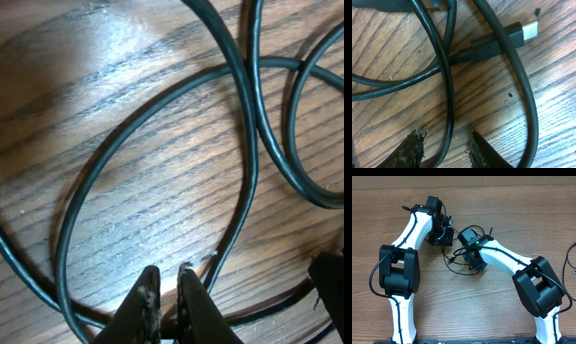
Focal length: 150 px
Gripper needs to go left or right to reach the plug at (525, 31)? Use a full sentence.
With respect to the fingers, the plug at (525, 31) is located on the right.
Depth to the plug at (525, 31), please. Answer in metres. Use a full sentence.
The estimated depth of the plug at (525, 31) from the camera is 0.071 metres.
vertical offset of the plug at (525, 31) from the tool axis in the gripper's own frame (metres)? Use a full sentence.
In the eye-in-hand camera, the up/down gap between the gripper's aim and the plug at (525, 31) is 0.064 metres up.
